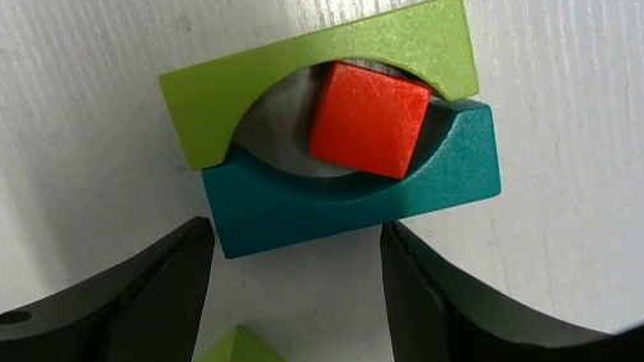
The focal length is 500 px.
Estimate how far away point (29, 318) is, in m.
0.074
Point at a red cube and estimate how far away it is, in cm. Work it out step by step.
Pixel: (371, 113)
Endpoints: (317, 107), (418, 134)
Size in pixels = √((418 − 317)² + (134 − 107)²) = 105 px
Actual size ≈ 2.6 cm
Distance = focal length × actual size / size in pixels = 500 × 2.6 / 105 = 12.4 cm
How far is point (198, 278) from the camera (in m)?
0.133
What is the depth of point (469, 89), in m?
0.123
